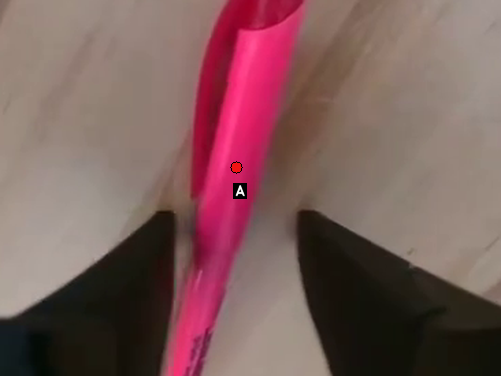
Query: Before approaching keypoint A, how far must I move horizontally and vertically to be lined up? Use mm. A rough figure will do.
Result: Needs 2 millimetres left and 21 millimetres up to point at keypoint A.
